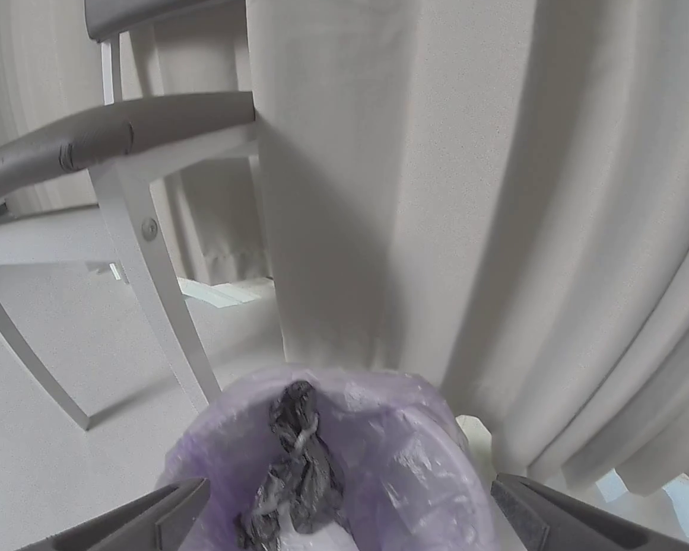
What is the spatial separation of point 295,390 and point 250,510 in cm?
10.0

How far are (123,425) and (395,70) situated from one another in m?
0.635

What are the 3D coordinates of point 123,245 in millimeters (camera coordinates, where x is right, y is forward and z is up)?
(-141, 173, 24)

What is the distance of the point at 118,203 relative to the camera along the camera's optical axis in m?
0.158

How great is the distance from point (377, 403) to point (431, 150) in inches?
8.67

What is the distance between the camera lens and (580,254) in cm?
23.4

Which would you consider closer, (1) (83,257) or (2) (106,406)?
(1) (83,257)

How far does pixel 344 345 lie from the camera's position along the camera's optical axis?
0.460 meters

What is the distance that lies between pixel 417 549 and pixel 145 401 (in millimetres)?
511

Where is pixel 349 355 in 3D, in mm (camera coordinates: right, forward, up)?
(7, 473, -126)

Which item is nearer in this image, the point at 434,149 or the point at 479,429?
the point at 434,149

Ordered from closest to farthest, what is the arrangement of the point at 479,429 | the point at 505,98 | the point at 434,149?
1. the point at 505,98
2. the point at 434,149
3. the point at 479,429

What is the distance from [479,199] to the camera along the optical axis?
218mm

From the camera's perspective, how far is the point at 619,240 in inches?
7.47

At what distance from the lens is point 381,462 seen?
210 mm

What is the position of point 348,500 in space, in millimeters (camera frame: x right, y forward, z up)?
(3, 203, -178)

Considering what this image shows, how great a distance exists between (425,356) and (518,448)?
0.168 meters

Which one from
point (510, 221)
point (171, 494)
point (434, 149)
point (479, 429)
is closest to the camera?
point (171, 494)

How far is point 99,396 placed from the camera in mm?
460

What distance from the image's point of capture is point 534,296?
0.269m

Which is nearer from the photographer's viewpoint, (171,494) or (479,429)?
(171,494)

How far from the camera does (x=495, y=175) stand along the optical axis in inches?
7.84

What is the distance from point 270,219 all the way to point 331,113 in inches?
5.24
